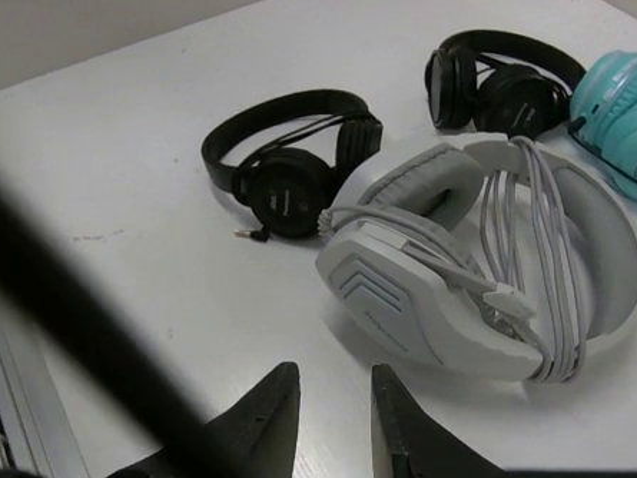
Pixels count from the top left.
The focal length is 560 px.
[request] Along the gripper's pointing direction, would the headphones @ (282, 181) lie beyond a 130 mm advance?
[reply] yes
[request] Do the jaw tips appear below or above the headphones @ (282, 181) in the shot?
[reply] below
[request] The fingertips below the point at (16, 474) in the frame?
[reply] no
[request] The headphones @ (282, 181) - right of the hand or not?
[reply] no
